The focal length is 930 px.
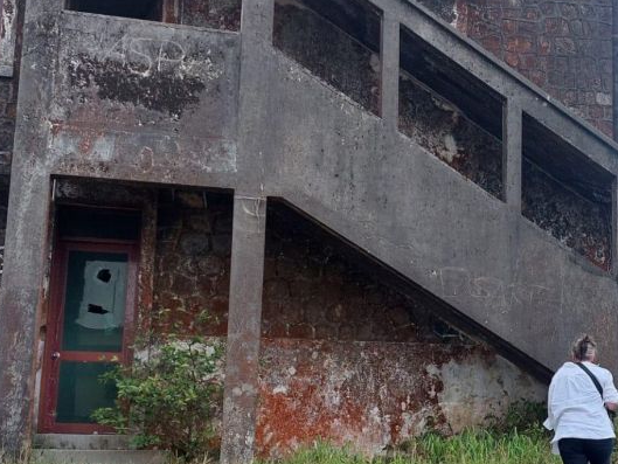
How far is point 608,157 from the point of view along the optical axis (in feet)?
29.6

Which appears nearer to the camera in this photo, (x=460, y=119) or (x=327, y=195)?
(x=327, y=195)

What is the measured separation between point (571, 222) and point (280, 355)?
3.57 metres

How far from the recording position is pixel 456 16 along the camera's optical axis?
10.5m

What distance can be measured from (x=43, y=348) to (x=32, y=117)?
245 cm

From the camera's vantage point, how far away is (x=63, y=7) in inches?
320

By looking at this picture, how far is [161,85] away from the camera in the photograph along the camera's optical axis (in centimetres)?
812

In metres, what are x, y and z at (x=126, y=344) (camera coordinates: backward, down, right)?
(-9.21, 1.11, -1.81)

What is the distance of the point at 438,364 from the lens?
31.7 ft

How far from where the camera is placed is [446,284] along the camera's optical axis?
8368 mm

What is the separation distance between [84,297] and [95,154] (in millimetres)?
2000

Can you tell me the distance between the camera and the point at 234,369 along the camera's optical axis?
25.7 feet

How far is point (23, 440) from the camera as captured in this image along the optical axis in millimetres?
7575

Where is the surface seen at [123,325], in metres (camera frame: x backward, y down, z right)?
(-9.33, 0.94, -1.87)

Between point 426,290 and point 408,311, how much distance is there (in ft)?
4.40

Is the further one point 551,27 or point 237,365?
point 551,27

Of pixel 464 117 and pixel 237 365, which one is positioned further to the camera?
pixel 464 117

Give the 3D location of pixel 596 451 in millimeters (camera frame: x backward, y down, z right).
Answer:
(-6215, 1469, 1921)

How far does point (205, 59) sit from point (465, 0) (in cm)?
373

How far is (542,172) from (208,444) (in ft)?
15.3

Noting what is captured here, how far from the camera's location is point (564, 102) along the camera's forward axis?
34.2 feet
